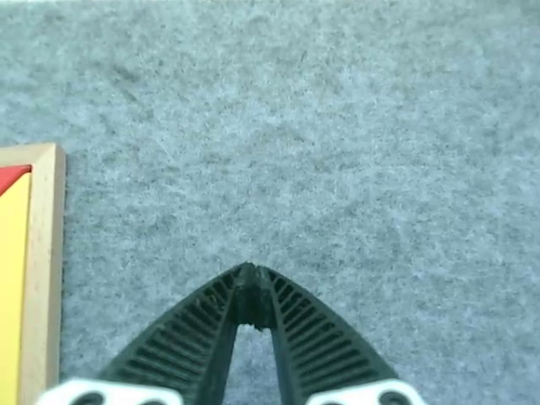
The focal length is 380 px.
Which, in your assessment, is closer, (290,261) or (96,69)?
(290,261)

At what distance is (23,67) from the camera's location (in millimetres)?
179

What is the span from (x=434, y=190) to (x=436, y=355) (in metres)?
0.067

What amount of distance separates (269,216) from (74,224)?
8.0 centimetres

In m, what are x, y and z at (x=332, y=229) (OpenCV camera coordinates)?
(0.022, 0.011, 0.158)

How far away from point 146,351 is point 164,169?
0.313ft

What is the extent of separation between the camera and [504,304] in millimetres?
152

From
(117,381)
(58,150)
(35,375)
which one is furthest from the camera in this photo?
(58,150)

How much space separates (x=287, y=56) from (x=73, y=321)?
0.148 metres

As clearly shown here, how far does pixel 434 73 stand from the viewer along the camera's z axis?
0.184 metres

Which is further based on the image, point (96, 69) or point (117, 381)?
point (96, 69)

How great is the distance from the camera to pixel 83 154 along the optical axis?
0.548ft

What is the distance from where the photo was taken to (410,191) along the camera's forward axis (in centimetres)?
16.5

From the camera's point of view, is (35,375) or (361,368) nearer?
(361,368)

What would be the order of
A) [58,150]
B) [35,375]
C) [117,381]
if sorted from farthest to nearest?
[58,150] > [35,375] > [117,381]

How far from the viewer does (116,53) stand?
183mm

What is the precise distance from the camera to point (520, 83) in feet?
0.604

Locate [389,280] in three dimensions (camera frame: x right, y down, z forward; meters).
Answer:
(0.044, 0.031, 0.153)

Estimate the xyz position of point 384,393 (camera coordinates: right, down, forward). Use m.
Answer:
(0.021, 0.038, 0.076)

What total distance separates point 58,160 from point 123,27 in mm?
75

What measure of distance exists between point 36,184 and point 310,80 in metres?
0.126

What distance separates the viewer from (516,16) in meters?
0.197

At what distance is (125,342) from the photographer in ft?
0.475
